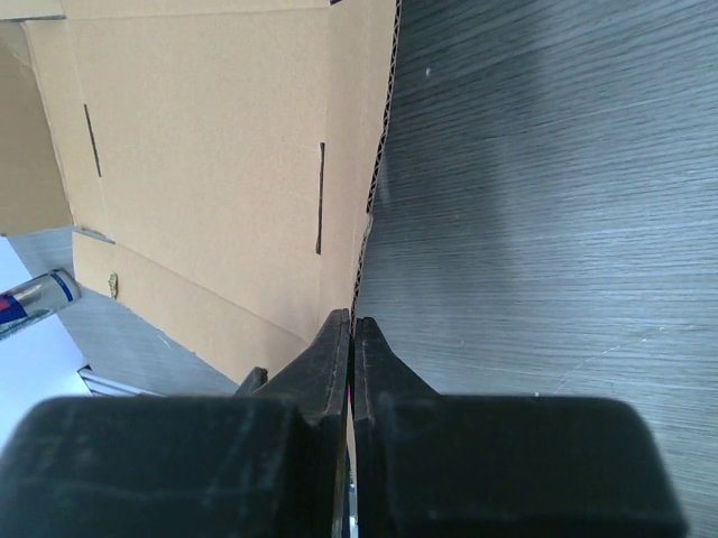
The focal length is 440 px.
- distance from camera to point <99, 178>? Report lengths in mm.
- 389 millimetres
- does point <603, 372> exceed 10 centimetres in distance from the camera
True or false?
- true
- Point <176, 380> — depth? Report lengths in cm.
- 55.7 centimetres
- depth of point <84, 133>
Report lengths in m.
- 0.376 metres
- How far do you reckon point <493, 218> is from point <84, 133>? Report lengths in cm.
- 35.4 centimetres
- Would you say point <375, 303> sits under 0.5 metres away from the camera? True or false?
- true
